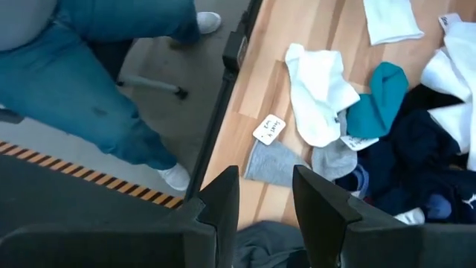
How far in front of the end effector tip, along its axis, is the white sock at (320, 97)? (in meters)
Answer: 0.261 meters
The white sock at (320, 97) is on the left or the right of the end effector?
Answer: right
how much further does the gripper need to advance to be level with the grey sock at (271, 160)
(in meters)
Answer: 0.245 meters
Sideways adjustment for the grey sock at (271, 160)? (in meters)
Answer: right: 0.037 meters
How big is the gap between the gripper tips and the dark grey garment at (260, 249)? (in meters)
Answer: 0.308 meters
